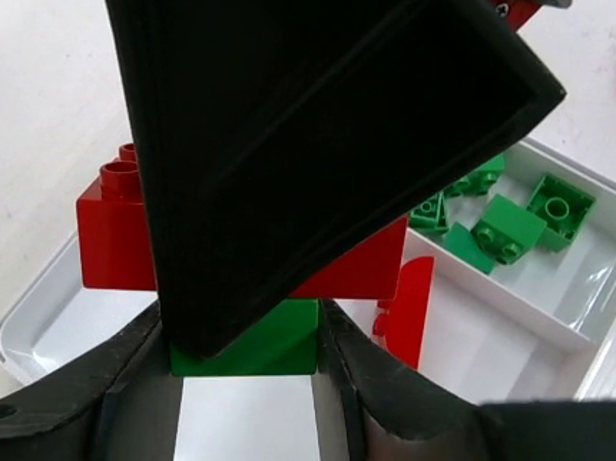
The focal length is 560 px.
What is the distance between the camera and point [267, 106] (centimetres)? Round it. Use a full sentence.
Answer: From where the picture was taken, point [267, 106] is about 8 centimetres away.
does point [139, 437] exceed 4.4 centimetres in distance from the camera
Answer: Yes.
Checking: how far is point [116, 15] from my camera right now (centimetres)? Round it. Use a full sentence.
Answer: The camera sees point [116, 15] at a depth of 7 centimetres.
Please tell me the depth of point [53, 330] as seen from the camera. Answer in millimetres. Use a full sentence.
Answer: From where the picture was taken, point [53, 330] is about 322 millimetres away.
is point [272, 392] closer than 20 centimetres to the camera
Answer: No.
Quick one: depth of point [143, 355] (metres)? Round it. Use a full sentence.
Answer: Looking through the camera, point [143, 355] is about 0.10 metres away.
